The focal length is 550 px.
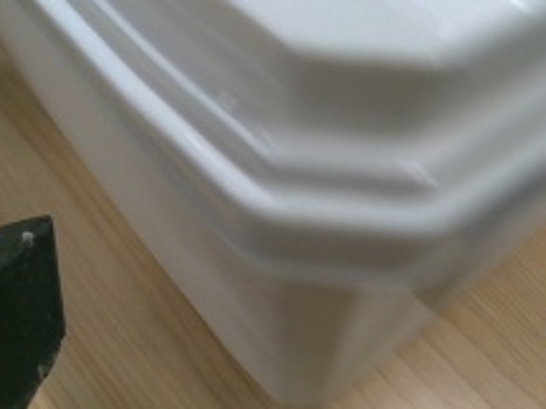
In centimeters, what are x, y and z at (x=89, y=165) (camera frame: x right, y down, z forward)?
(-7.2, -1.5, 21.2)

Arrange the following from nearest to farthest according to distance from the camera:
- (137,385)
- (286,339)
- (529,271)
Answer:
(286,339) → (137,385) → (529,271)

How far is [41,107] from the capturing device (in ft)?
0.788

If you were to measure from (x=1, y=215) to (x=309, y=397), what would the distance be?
0.136 metres

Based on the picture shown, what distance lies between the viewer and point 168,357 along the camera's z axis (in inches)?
7.05

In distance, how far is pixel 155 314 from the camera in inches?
7.37

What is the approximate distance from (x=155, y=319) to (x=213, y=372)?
28mm

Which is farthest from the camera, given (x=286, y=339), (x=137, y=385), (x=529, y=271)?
(x=529, y=271)

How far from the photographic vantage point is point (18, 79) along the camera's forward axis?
0.821ft

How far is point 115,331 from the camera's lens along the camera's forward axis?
18.4 centimetres

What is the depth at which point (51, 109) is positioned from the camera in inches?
8.69

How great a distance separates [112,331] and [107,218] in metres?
0.046

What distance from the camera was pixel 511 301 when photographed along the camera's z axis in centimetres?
19.1

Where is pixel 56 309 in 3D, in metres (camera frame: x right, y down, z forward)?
(-0.034, 0.016, 0.084)

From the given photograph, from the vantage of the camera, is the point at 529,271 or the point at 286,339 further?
the point at 529,271

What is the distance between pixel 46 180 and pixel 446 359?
16.4cm

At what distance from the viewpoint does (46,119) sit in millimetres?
237

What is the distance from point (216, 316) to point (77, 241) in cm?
7.1

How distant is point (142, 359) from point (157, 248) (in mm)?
37

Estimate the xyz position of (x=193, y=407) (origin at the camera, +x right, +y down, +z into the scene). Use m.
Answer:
(-0.025, 0.064, 0.170)

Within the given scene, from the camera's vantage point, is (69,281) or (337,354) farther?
(69,281)

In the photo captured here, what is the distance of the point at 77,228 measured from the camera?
0.206 m
